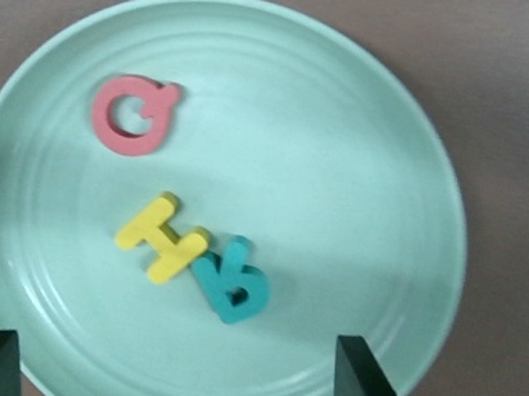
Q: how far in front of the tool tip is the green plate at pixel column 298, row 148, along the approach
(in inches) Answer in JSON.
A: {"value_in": 2.2}
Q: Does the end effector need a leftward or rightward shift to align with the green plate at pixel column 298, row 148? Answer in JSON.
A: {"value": "right"}
